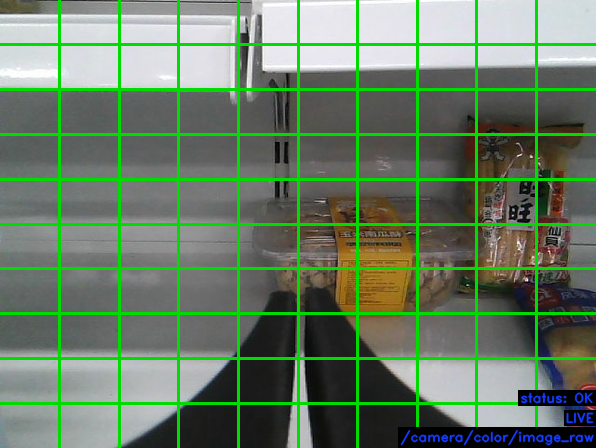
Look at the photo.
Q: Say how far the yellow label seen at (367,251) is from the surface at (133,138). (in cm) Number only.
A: 32
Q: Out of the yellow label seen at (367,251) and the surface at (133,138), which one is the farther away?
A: surface at (133,138)
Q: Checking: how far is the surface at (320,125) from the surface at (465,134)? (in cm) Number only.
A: 18
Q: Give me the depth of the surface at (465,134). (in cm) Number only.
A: 56
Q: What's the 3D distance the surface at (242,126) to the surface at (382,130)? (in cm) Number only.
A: 17
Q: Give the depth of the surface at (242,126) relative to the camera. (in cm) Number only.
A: 56
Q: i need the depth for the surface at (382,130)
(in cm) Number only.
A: 56
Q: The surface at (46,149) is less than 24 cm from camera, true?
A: No.
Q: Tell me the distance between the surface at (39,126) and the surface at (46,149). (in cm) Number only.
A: 3
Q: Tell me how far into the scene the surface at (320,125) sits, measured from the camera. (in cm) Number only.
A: 56
